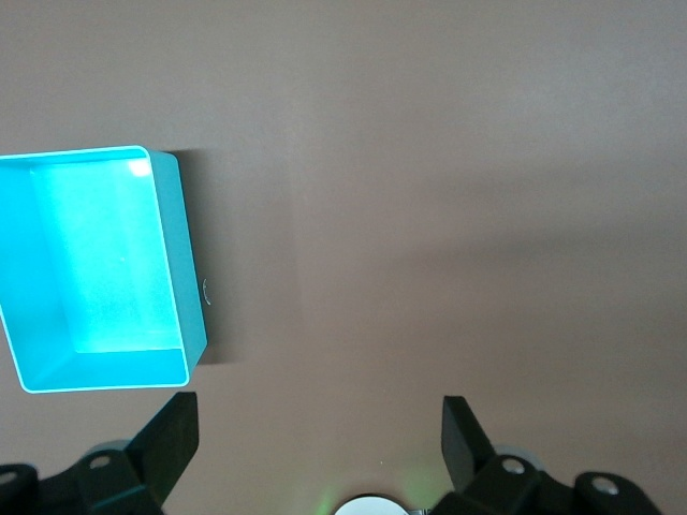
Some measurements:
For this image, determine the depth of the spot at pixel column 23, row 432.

approximately 0.708 m

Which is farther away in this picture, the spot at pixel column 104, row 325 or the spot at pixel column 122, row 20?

the spot at pixel column 104, row 325

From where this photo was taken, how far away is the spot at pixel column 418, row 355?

approximately 0.658 m

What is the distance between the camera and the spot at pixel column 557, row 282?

approximately 0.625 m

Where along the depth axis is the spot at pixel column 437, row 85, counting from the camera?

approximately 0.563 m

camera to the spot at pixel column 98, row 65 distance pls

approximately 0.567 m

